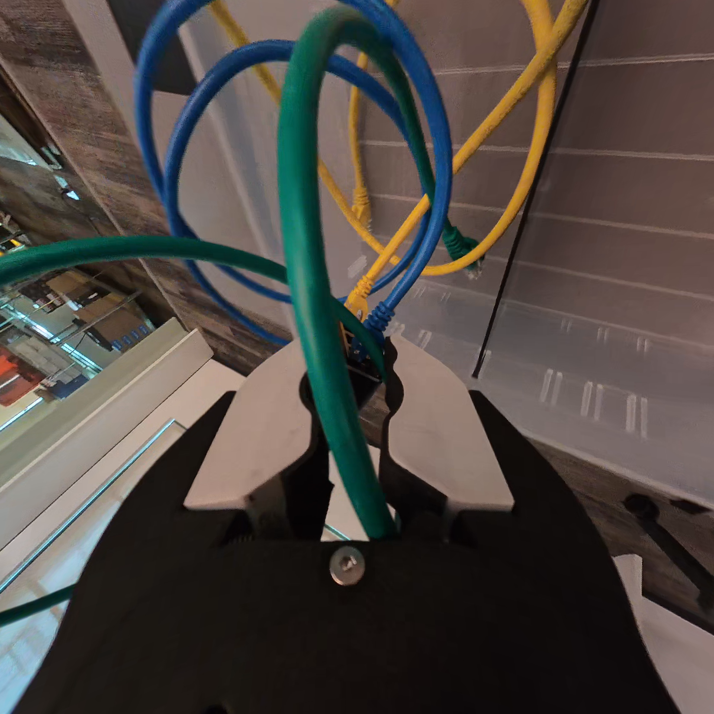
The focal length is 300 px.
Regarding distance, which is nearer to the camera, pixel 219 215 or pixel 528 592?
pixel 528 592

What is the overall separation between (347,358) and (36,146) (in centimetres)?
286.0

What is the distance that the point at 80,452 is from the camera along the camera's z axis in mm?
2449

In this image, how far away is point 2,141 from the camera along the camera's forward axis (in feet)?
6.280

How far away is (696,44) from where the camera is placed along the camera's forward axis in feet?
0.399

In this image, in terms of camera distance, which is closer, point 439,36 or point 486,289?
point 439,36

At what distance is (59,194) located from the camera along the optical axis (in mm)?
2395

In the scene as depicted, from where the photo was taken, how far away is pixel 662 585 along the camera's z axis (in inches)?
70.17

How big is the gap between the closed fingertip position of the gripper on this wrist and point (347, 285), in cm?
19.3

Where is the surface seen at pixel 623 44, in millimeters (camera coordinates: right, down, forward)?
(116, -136, 131)

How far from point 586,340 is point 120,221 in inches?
112.90

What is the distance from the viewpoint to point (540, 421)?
0.614 feet

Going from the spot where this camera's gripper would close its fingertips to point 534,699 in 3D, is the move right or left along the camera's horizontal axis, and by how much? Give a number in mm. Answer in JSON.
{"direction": "right", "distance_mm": 23}

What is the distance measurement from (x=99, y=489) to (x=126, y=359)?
3.695ft

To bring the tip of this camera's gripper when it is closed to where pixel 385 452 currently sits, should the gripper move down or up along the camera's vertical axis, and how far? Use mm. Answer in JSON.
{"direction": "down", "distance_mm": 33}

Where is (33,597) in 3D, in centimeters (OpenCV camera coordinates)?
(-228.9, 170.2, 211.8)

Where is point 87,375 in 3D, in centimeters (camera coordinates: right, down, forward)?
(-245.4, 16.5, 273.3)

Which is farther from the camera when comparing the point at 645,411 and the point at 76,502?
the point at 76,502

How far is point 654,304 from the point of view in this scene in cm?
19.3

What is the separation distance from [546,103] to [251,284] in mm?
195

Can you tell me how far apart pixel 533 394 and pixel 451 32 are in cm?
20.8

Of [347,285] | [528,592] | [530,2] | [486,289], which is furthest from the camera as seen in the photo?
[347,285]

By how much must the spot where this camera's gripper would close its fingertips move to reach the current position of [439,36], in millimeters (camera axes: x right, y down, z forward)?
(44, -159, 14)

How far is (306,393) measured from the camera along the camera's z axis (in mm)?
94

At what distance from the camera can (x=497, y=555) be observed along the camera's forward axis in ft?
0.179

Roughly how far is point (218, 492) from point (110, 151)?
2.318m

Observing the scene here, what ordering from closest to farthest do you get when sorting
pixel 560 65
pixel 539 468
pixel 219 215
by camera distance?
1. pixel 539 468
2. pixel 560 65
3. pixel 219 215
